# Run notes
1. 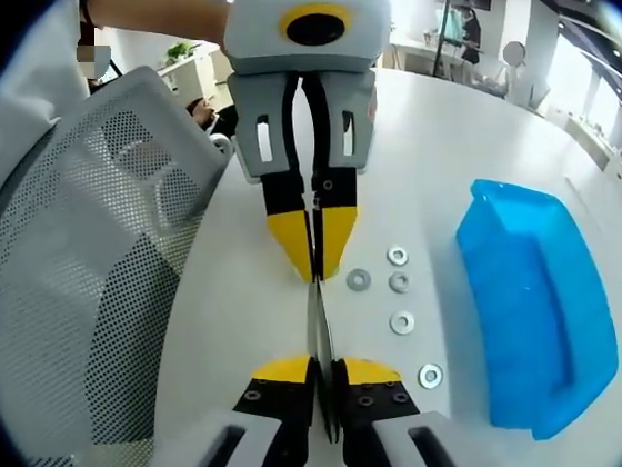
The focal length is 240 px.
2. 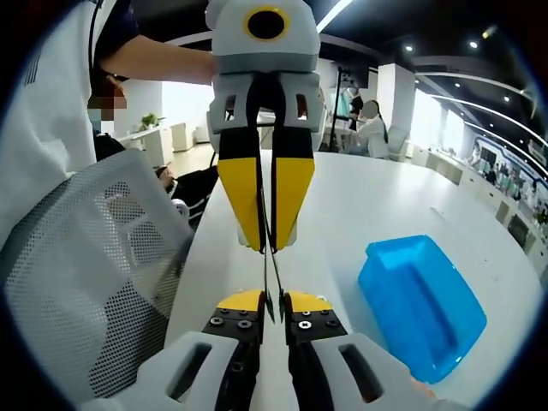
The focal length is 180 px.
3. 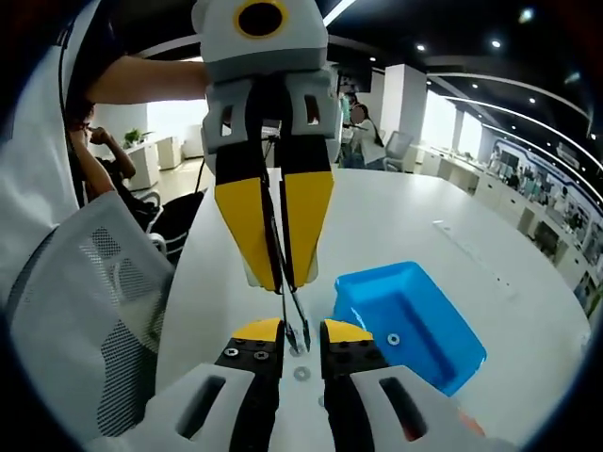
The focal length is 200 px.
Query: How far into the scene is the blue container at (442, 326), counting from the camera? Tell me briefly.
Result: Close to 17.2 cm.
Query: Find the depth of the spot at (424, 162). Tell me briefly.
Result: About 272.1 cm from the camera.
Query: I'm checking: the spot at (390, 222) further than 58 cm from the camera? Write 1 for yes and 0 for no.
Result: 0
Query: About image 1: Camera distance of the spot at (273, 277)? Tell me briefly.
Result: About 15.3 cm.
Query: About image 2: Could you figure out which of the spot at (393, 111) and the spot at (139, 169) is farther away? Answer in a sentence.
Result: The spot at (393, 111) is further.
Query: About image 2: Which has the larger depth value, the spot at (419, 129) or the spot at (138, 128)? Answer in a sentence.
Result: My answer is the spot at (419, 129).
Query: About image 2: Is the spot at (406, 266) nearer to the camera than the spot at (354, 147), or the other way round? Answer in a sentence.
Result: The spot at (406, 266) is nearer.
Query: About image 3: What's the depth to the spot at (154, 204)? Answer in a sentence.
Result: Its depth is about 72.0 cm.
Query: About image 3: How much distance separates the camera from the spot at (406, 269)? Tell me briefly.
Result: Estimated at 23.0 cm.
